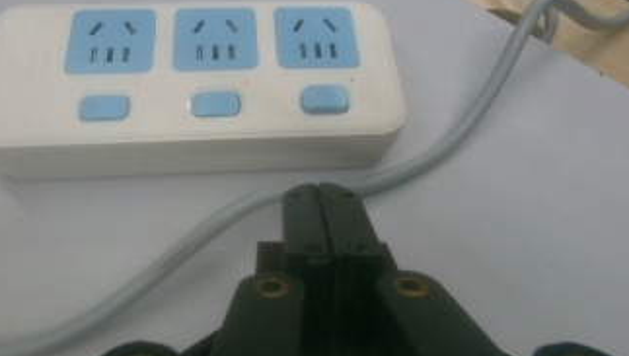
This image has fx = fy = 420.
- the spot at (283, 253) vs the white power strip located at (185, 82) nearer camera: The spot at (283, 253).
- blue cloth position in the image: Not in frame.
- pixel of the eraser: Eraser not found.
